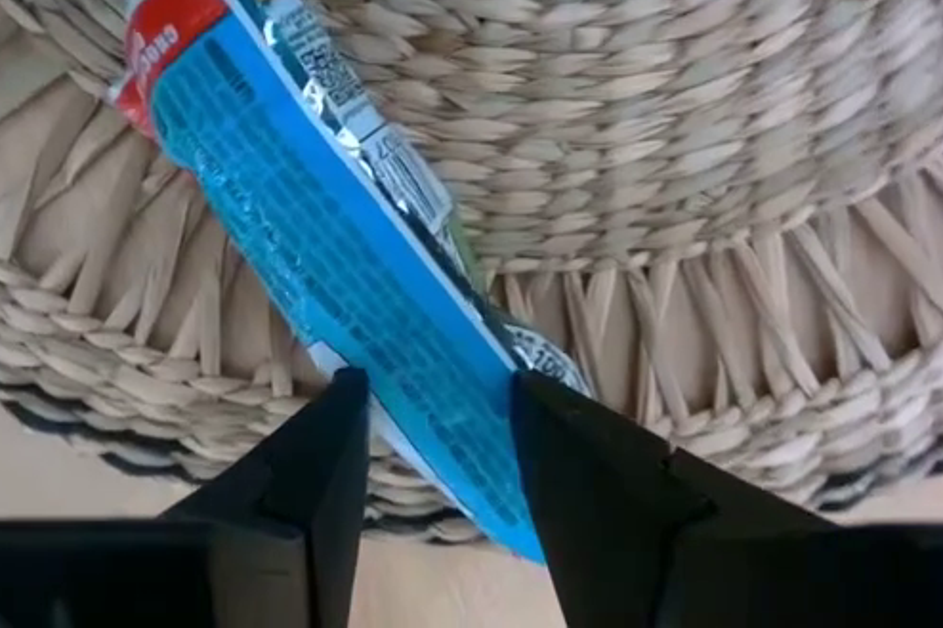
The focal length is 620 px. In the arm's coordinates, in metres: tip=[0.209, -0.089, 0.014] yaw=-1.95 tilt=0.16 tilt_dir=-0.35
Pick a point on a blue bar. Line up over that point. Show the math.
Blue bar: pixel (340, 268)
Going straight down, the gripper lands at: (442, 391)
Error right in the image ≈ -0.018 m
Error up in the image ≈ 0.023 m
Image right, in the arm's axes = (cos(yaw), sin(yaw)) = (cos(-1.95), sin(-1.95)) = (-0.370, -0.929)
Image up, in the arm's axes = (-sin(yaw), cos(yaw)) = (0.929, -0.370)
Move = error right × image right + error up × image up = -0.018 × (-0.370, -0.929) + 0.023 × (0.929, -0.370) = (0.028, 0.008) m
New position = tip + move = (0.209, -0.089) + (0.028, 0.008) = (0.237, -0.081) m
Distance to move = √(0.028² + 0.008²) = 0.029 m
Lined up to begin with (within 0.02 m)? 0.029 ≥ 0.02, so no
